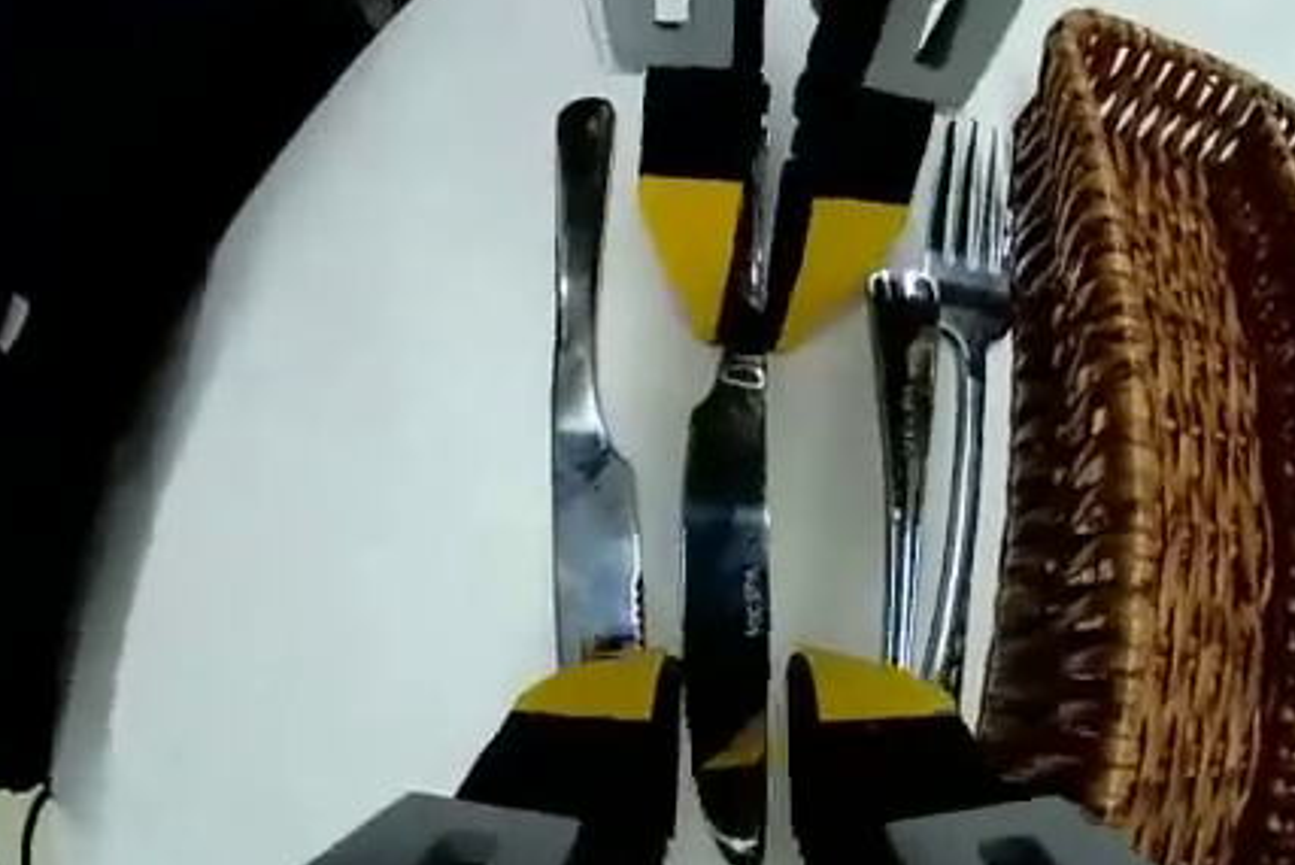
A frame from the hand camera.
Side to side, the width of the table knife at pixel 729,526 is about 18 mm.
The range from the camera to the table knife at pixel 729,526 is 134 mm.
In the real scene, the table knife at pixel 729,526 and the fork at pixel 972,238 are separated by 105 mm, point to point.
